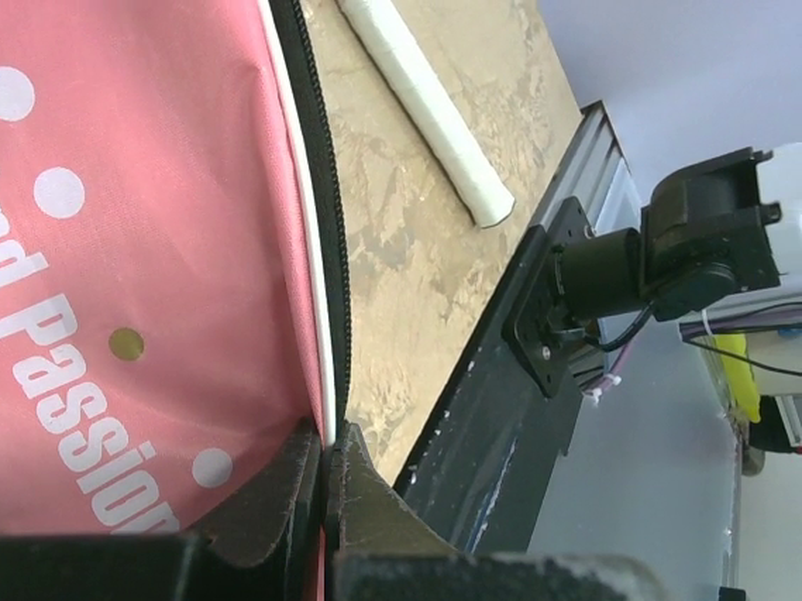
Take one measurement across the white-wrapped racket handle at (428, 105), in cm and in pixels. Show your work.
Actual span ≈ 2.6 cm
Opposite edges: (410, 117), (447, 93)
Span in the image = √((447 - 410)² + (117 - 93)²) = 44 px
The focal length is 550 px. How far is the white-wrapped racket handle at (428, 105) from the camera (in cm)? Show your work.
Distance from the camera = focal length × actual span / span in the image = 550 × 2.6 / 44 = 32.5 cm
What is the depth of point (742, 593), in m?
0.62
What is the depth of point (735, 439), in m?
0.83
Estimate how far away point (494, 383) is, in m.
0.36
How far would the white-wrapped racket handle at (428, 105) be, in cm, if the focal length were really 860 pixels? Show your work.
Distance from the camera = focal length × actual span / span in the image = 860 × 2.6 / 44 = 50.8 cm
